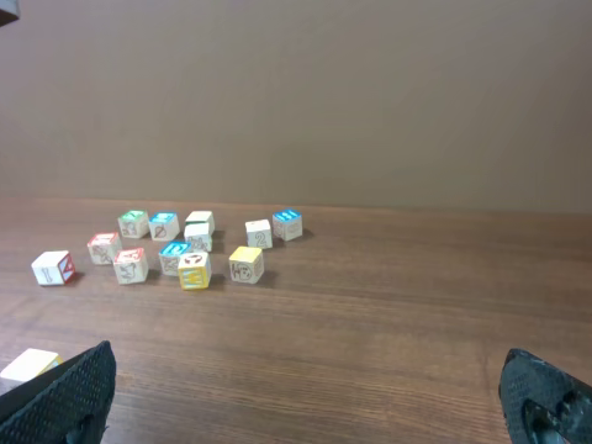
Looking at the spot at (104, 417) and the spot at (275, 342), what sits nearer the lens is the spot at (104, 417).
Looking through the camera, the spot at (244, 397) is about 31.4 cm away.
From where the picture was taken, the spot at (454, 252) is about 48.9 cm away.
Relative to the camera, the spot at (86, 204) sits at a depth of 72.1 cm.
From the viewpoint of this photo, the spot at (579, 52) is 47.8 cm away.
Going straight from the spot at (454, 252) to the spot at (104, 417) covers 46.4 cm.
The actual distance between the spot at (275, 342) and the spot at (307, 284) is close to 9.5 cm.
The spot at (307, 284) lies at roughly 44.7 cm from the camera.
